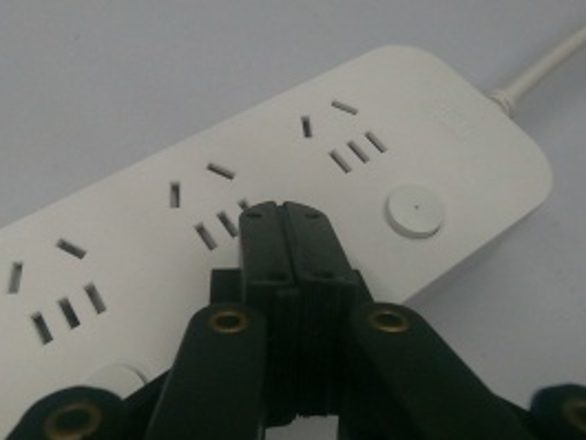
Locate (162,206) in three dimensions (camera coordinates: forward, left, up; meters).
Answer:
(0.115, 0.032, 0.003)

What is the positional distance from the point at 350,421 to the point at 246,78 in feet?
0.454

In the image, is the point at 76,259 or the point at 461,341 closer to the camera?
the point at 76,259

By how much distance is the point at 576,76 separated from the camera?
0.674ft

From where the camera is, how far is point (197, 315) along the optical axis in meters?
0.071

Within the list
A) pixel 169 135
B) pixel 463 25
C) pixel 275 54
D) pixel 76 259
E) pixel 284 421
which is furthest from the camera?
pixel 463 25

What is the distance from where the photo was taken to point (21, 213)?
142mm

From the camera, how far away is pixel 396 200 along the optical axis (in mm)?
125

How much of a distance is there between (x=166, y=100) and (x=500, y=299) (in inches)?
5.06

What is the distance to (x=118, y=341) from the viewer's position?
0.099 metres

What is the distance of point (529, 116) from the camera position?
192 millimetres

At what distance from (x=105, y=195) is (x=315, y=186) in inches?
2.08

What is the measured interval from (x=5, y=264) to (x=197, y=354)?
0.217ft

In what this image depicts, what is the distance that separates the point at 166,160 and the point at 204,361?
0.072 m

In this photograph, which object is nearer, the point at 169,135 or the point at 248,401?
the point at 248,401

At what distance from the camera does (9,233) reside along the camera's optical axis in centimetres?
10.6

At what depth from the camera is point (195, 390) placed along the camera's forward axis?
0.058 meters

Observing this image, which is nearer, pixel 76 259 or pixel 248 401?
pixel 248 401

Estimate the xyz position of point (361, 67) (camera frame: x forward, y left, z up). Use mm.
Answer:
(147, -20, 46)

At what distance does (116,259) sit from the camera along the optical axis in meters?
0.107

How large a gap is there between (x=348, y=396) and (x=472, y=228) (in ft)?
0.220

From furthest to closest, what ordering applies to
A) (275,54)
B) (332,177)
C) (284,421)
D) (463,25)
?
1. (463,25)
2. (275,54)
3. (332,177)
4. (284,421)

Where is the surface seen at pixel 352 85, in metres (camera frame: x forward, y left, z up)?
(0.143, -0.017, 0.039)
